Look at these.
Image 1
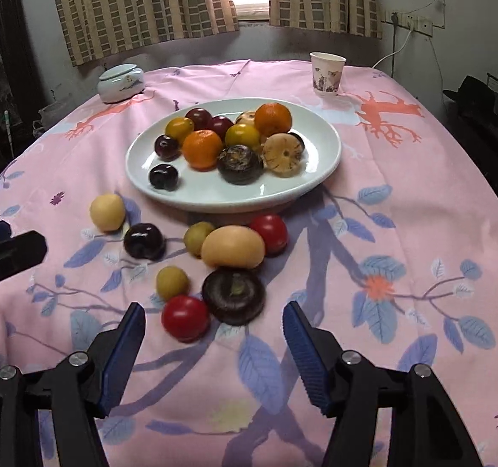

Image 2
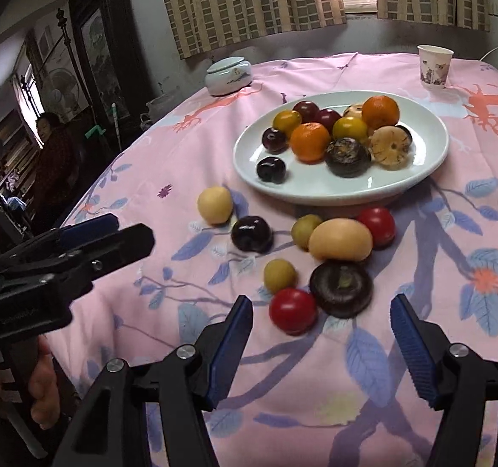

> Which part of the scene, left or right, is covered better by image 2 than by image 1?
Left.
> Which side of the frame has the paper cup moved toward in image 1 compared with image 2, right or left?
Left.
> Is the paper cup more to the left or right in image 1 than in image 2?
Left.
